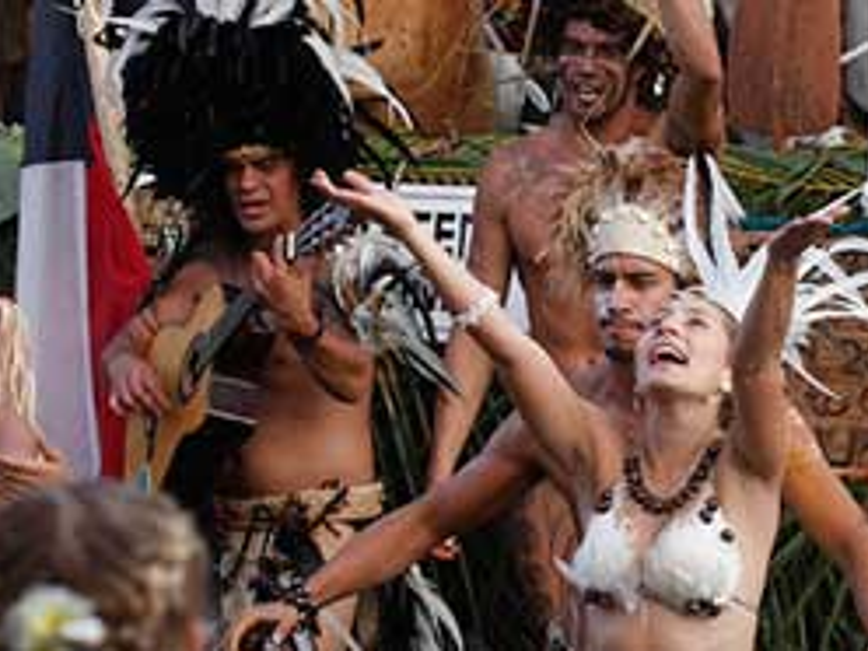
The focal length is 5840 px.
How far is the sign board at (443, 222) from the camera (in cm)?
1255.5
